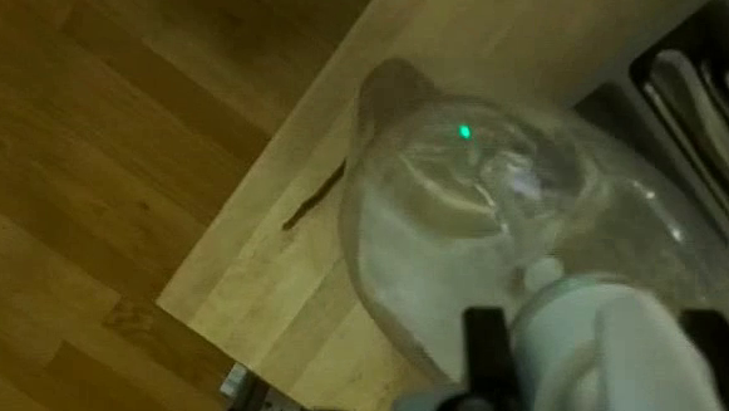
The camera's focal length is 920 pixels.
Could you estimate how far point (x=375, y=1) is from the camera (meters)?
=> 0.499 m
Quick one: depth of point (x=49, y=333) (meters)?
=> 1.500 m
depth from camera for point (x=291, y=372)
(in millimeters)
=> 532 mm
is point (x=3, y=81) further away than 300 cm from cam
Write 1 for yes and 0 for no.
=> 0
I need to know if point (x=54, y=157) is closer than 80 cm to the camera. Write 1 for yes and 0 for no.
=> 0
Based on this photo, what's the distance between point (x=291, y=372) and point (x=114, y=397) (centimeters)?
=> 107.1 cm
